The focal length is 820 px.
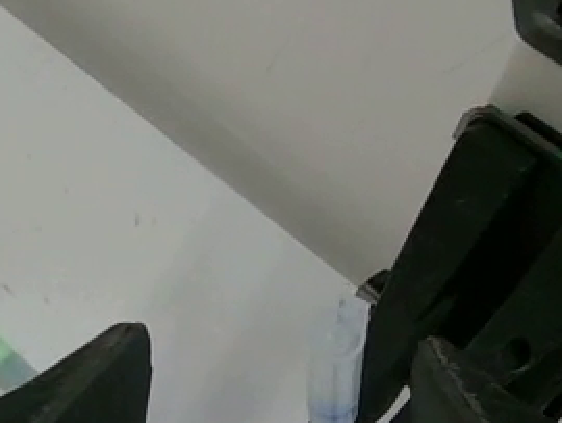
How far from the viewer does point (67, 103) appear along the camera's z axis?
2.485 feet

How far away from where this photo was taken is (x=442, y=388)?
11.4cm

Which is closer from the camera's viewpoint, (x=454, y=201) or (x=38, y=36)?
(x=454, y=201)

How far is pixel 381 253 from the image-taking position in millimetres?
870

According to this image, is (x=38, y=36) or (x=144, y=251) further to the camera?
(x=38, y=36)

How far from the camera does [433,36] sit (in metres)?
0.73

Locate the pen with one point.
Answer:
(334, 376)

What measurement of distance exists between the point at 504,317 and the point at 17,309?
0.45 meters

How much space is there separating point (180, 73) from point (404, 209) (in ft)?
0.87

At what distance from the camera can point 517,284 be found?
23.3 centimetres

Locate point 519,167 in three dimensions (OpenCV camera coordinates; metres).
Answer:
(0.063, -0.011, 0.214)

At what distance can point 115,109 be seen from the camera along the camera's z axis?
2.594 feet

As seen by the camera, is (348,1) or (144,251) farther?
(348,1)

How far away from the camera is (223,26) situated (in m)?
0.80

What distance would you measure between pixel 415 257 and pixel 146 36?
0.65 meters

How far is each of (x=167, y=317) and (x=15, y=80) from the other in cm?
25.9

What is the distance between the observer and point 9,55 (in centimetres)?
75.5

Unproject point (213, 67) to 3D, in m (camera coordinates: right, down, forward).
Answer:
(-0.066, -0.141, 0.823)
